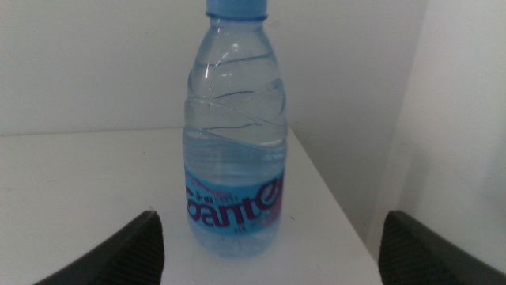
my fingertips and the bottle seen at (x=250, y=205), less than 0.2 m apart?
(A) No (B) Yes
B
